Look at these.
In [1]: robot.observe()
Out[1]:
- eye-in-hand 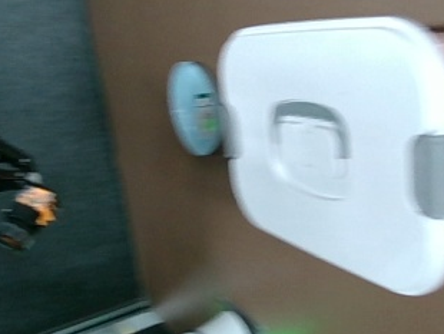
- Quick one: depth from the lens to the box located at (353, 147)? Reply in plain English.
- The box located at (353, 147) sits about 19.1 inches away.
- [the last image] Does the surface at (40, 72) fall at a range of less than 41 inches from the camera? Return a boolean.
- false
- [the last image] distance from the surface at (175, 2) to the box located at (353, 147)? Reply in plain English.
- That's roughly 28.3 inches.
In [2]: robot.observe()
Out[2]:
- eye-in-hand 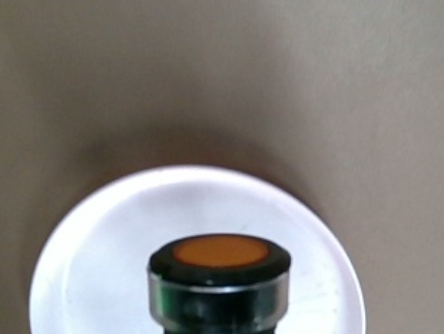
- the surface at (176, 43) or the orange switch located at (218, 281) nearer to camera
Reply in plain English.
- Should be the orange switch located at (218, 281).
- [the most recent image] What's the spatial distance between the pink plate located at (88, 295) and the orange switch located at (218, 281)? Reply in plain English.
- I get 8.5 inches.
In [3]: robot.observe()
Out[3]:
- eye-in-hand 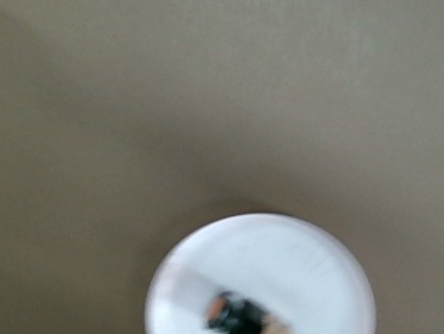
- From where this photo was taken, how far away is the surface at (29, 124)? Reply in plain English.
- Around 18.5 inches.
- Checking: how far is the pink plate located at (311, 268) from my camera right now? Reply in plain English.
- The depth is 18.1 inches.
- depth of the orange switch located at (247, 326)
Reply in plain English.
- 17.3 inches, roughly.
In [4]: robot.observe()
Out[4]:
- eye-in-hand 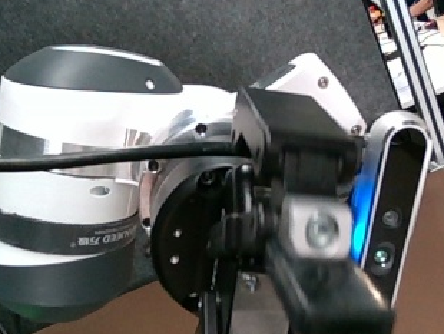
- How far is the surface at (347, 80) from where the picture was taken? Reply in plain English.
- 51.8 inches from the camera.
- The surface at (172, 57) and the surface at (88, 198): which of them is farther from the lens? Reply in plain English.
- The surface at (172, 57), by depth.
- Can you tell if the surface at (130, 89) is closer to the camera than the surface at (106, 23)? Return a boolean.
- true
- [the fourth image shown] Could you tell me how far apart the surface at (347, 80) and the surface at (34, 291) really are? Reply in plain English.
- The distance is about 44.2 inches.
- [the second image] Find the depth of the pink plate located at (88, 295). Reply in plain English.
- About 12.7 inches.
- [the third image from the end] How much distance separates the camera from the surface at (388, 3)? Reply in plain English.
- Estimated at 10.7 inches.
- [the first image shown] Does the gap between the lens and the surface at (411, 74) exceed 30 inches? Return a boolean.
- false
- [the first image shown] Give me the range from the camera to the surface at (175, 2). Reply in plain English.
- The depth is 43.5 inches.
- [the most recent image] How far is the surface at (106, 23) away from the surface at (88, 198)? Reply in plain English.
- Just about 42.0 inches.
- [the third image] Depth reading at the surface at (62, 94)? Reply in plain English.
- The camera is 18.3 inches from the surface at (62, 94).
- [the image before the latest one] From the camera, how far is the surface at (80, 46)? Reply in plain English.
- Approximately 17.9 inches.
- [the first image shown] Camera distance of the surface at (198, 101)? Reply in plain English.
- About 41.9 inches.
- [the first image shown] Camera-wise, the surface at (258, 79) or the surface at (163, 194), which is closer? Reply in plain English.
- It's the surface at (258, 79).
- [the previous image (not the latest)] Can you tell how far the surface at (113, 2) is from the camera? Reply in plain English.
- It's roughly 17.6 inches from the lens.
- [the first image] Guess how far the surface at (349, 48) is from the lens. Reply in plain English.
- 18.1 inches.
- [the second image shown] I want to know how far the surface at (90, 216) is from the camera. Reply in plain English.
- Estimated at 11.9 inches.
